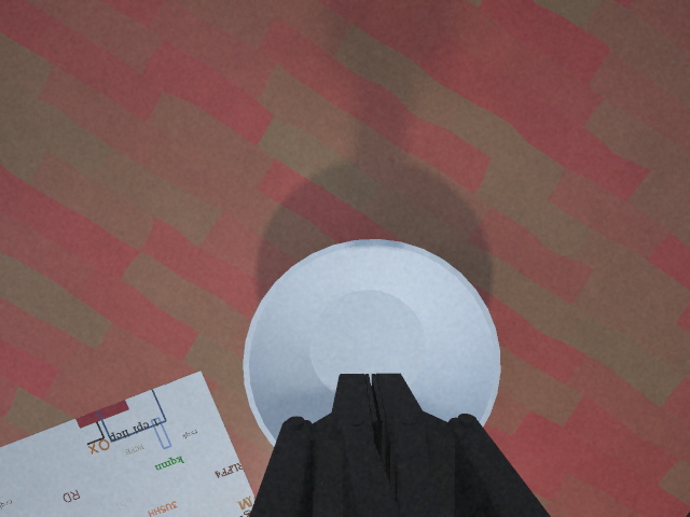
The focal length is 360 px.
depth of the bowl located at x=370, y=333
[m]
Roughly 0.212 meters.
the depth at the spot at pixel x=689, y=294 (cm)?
Maybe 21.6 centimeters.
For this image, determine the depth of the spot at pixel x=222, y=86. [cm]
20.5 centimeters from the camera.
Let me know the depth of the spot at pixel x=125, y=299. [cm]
Somewhere near 21.4 centimeters.
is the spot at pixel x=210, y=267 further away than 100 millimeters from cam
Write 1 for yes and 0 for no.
1
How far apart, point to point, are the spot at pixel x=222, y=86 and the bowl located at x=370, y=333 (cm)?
They're about 16.7 centimeters apart.
